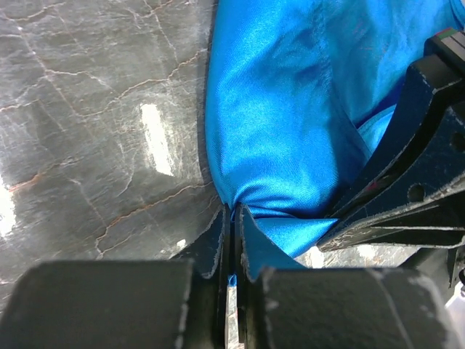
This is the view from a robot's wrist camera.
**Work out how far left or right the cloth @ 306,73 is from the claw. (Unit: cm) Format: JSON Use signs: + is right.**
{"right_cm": 4}

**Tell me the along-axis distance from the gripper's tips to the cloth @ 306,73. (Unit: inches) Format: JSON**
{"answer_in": 3}

